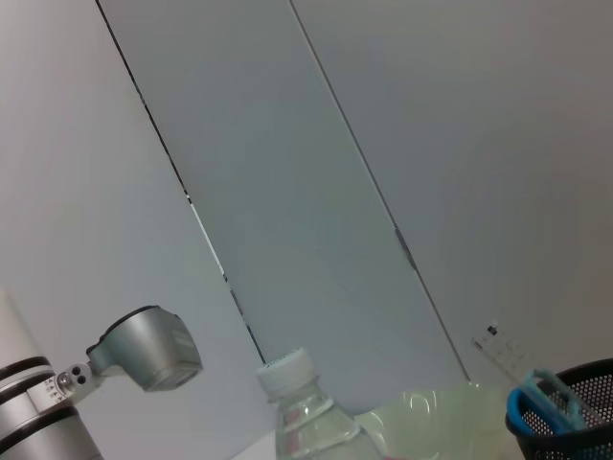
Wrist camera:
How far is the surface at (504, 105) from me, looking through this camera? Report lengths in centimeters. 48.0 centimeters, roughly.
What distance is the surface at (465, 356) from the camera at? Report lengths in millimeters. About 607 millimeters from the camera.
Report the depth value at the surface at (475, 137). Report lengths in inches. I'd estimate 20.0 inches.
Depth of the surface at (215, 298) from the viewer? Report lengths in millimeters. 913 millimeters or so.
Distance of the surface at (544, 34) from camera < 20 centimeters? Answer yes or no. no
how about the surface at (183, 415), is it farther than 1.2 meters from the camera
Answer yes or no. no
